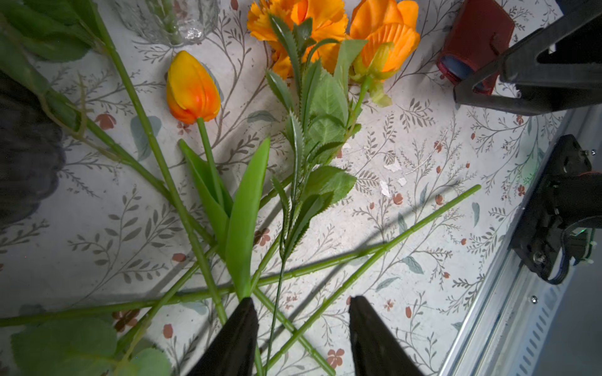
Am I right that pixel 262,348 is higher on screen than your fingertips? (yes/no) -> No
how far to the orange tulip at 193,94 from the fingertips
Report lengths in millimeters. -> 138 millimeters
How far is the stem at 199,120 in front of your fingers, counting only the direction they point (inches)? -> 3.5 inches
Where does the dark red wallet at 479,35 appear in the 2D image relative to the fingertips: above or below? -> Above
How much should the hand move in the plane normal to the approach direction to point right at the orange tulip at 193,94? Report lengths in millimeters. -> Left 72 millimeters and up 76 millimeters
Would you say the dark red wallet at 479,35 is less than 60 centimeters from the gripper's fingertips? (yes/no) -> Yes
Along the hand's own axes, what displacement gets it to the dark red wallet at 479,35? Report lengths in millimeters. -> Right 202 millimeters, up 124 millimeters and forward 222 millimeters
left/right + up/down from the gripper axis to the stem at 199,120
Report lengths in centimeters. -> Left 7.1 centimeters and up 6.0 centimeters
